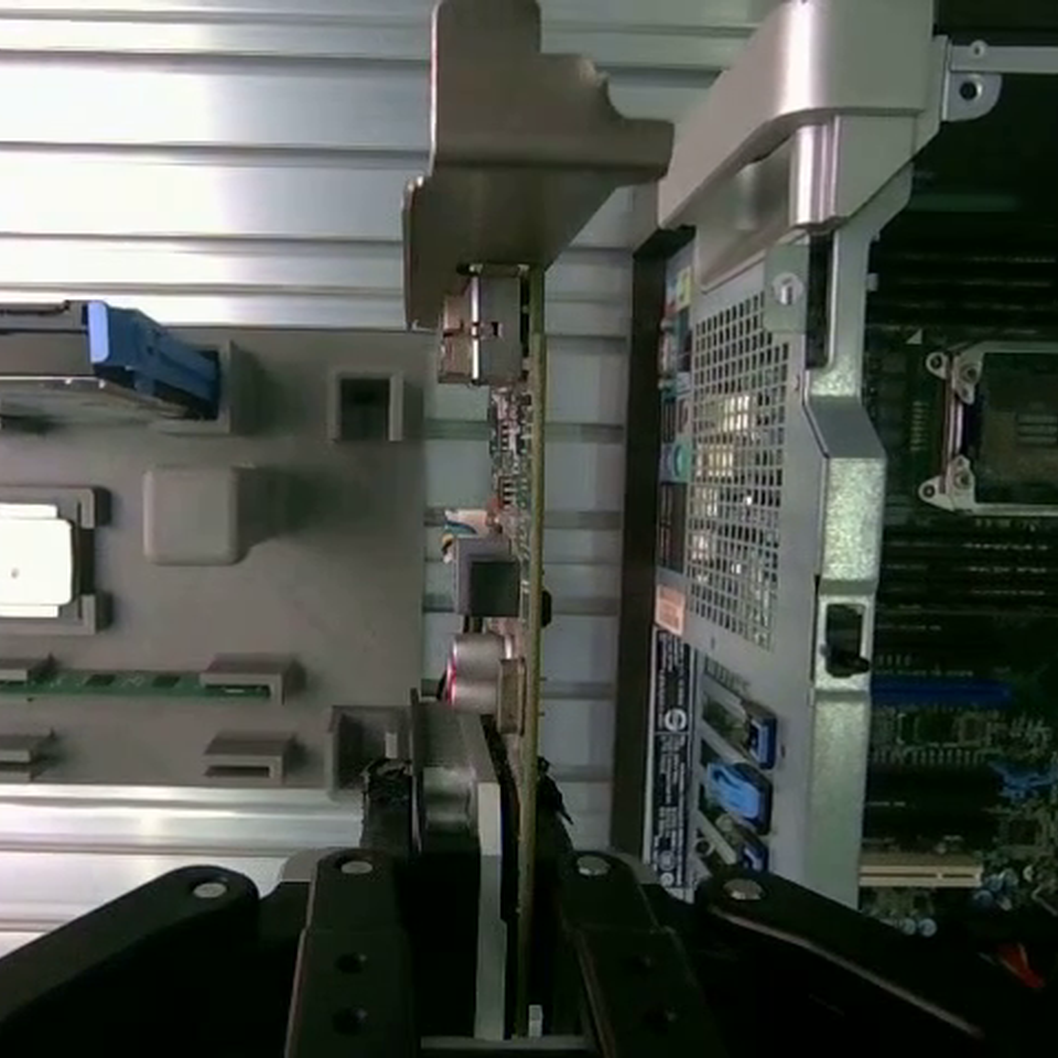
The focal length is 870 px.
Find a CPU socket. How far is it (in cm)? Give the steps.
Pixel: (1030, 439)
Edges: (1022, 342), (1022, 514)
Span in pixels = 514 - 342 = 172 px
True span ≈ 7.4 cm
Distance from the camera = focal length * true span / span in pixels = 870 * 7.4 / 172 = 37.4 cm
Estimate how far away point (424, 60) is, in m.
0.380
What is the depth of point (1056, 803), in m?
0.386
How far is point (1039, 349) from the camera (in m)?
0.370
